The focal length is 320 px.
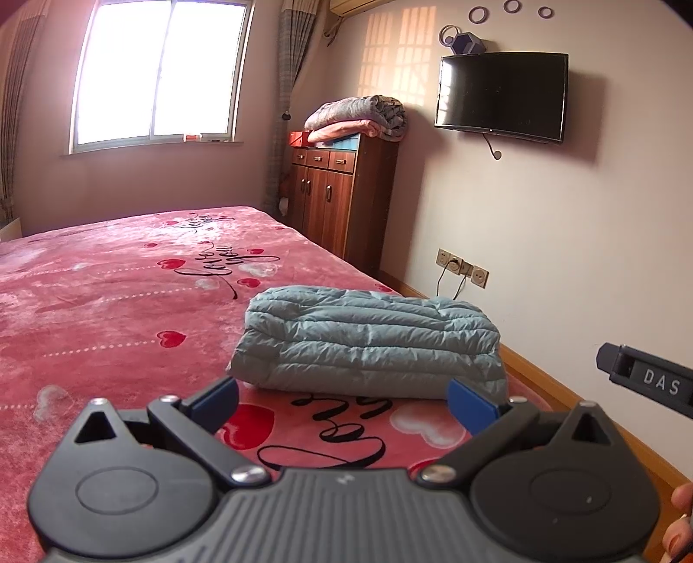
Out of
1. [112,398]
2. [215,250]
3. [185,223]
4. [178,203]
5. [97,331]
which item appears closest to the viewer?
[112,398]

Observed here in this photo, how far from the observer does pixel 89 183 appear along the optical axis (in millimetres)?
1785

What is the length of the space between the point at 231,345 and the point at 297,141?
2111 millimetres

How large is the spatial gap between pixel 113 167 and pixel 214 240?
181.3 cm

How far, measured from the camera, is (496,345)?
0.506m

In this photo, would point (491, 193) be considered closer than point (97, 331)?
No

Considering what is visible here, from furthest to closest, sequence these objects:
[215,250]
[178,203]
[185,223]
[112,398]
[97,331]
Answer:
[178,203]
[185,223]
[215,250]
[97,331]
[112,398]

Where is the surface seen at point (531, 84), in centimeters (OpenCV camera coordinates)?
(75.3, -91.3, 92.8)

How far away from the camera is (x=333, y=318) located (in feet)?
1.803

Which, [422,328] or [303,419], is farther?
[422,328]

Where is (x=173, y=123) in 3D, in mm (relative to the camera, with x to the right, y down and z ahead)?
(-1391, -1485, 2032)

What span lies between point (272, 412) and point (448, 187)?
152.8cm

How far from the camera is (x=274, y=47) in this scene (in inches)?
80.23

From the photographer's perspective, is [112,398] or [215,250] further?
[215,250]

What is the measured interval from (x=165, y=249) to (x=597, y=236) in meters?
1.557

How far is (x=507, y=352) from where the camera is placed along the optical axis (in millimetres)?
1453

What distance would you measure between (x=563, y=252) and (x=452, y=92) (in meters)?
0.926

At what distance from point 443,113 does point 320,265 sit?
1.125 meters

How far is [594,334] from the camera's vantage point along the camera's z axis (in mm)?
1053

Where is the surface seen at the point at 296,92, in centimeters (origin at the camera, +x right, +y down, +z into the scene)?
(-41.7, -181.2, 226.6)

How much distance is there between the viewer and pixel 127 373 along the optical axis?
1.408 feet

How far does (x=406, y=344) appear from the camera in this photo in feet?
1.646

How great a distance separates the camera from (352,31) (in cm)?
187.3
